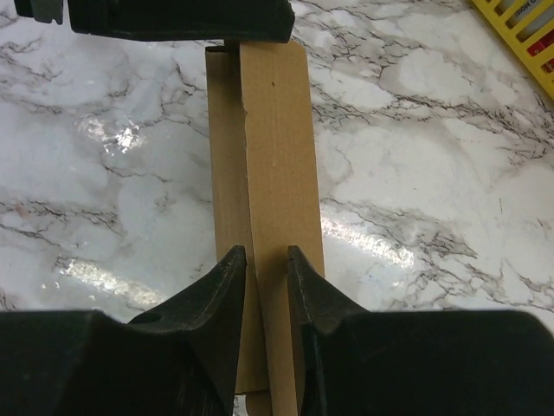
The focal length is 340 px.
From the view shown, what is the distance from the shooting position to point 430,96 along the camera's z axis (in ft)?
0.938

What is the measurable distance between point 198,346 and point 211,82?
144mm

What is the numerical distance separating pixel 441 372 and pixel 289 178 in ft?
0.439

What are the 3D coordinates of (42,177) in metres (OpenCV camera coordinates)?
(-0.180, -0.025, 0.256)

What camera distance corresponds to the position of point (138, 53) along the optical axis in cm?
27.0

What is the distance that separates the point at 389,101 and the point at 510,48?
0.404 ft

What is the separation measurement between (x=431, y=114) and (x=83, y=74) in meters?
0.284

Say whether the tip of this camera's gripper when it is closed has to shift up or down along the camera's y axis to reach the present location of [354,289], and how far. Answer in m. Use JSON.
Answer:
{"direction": "down", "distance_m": 0.042}

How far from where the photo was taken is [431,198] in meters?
0.278

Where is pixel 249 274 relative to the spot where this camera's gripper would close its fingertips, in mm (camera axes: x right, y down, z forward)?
(-7, 9, 5)

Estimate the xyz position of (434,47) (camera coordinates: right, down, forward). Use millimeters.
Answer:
(134, -140, 290)

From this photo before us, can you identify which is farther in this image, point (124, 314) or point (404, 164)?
point (404, 164)

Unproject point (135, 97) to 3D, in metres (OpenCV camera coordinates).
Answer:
(-0.114, -0.089, 0.267)

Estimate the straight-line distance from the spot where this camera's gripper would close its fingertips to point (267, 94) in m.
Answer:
0.074

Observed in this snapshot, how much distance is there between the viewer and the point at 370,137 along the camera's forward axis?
278 mm

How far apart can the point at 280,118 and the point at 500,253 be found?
0.231 m

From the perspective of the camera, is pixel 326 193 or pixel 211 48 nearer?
pixel 211 48

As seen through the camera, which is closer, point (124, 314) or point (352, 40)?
point (124, 314)

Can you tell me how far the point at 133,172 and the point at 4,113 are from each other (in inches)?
4.27

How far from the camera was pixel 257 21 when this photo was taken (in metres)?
0.140

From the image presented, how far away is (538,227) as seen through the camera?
0.283m

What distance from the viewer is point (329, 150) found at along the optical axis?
0.901 ft

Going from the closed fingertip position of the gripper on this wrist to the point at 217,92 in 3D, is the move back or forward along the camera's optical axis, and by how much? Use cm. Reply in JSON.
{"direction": "forward", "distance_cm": 2.6}

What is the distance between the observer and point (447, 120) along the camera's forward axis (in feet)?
0.936

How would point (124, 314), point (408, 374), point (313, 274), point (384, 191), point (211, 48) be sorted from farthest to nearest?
point (384, 191) > point (124, 314) > point (211, 48) > point (313, 274) > point (408, 374)

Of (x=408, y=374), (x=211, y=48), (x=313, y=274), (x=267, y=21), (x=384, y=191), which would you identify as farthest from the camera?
(x=384, y=191)

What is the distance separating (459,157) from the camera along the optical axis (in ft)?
0.928
